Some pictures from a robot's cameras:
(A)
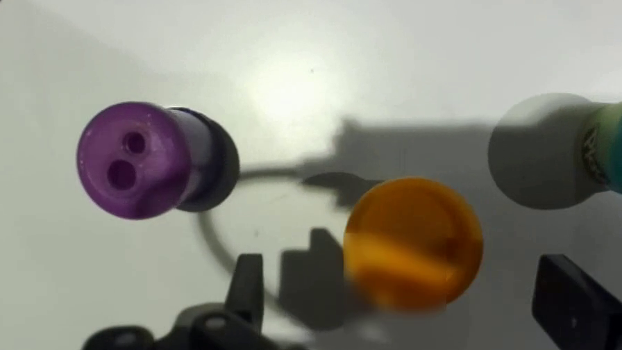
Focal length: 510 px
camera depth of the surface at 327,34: 24 cm
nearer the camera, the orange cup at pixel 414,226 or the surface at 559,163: the orange cup at pixel 414,226
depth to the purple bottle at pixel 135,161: 19 cm
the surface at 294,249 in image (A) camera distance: 25 cm
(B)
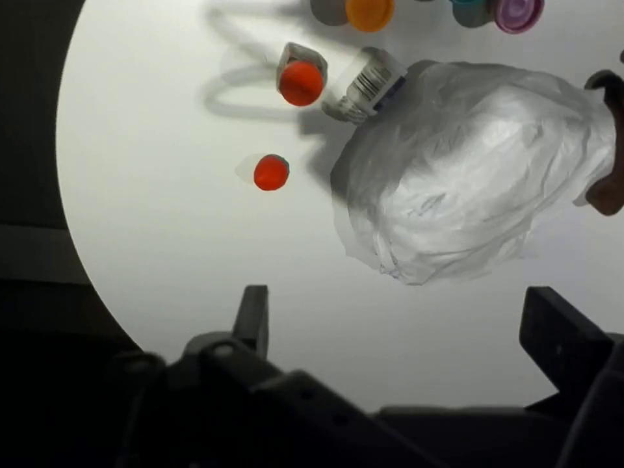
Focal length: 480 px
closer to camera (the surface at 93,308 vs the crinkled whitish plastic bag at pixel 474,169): the crinkled whitish plastic bag at pixel 474,169
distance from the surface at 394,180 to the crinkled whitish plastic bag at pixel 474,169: 11 cm
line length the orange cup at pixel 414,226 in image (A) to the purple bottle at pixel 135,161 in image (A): 11 cm
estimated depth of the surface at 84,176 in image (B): 63 cm
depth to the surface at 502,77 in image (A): 23 cm
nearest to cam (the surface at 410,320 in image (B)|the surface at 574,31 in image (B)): the surface at 574,31 in image (B)
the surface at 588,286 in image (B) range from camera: 78 cm
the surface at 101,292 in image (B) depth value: 73 cm
